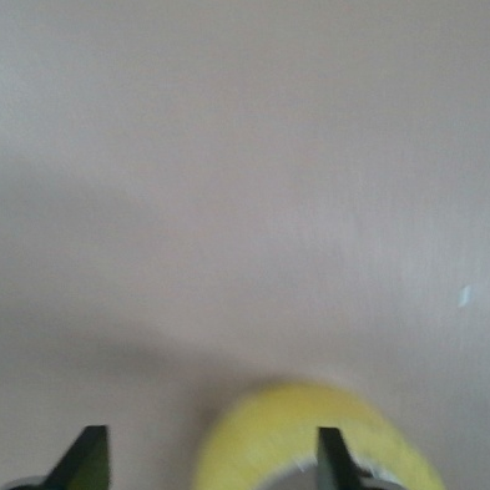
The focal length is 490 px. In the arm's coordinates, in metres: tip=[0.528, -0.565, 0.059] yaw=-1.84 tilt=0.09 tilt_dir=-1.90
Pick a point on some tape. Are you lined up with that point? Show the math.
Tape: at (264, 437)
Spot straight below the gripper: (208, 400)
Error right in the picture ≈ 0.022 m
Error up in the picture ≈ -0.006 m
Picture right, in the arm's axes = (cos(yaw), sin(yaw)) = (cos(-1.84), sin(-1.84)) = (-0.266, -0.964)
Picture up, in the arm's axes = (-sin(yaw), cos(yaw)) = (0.964, -0.266)
Move = error right × picture right + error up × picture up = 0.022 × (-0.266, -0.964) + (-0.006) × (0.964, -0.266) = (-0.012, -0.020) m
Goal = tip + move = (0.528, -0.565) + (-0.012, -0.020) = (0.516, -0.585) m
Length of the move = √((-0.012)² + (-0.020)²) = 0.023 m
Lined up (within 0.02 m)? 0.023 ≥ 0.02, so no
